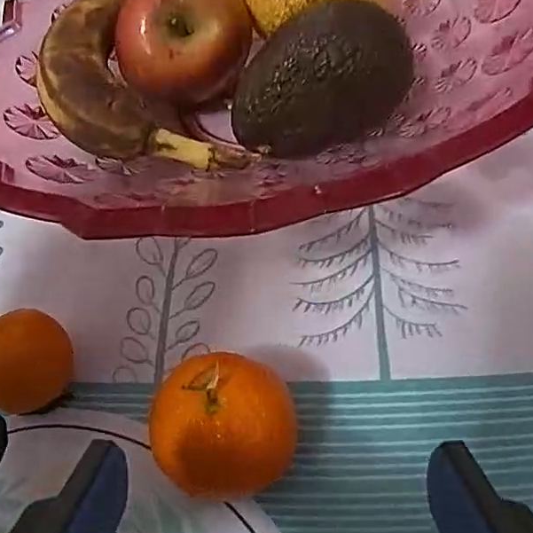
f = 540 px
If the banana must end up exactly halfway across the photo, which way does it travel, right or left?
right
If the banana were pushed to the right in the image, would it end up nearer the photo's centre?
yes
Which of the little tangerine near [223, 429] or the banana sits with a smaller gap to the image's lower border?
the little tangerine
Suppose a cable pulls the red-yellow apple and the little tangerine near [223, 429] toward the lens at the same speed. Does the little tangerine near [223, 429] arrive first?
yes
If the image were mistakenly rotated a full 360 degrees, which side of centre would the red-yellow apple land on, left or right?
left
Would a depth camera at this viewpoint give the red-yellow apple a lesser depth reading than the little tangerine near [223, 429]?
no
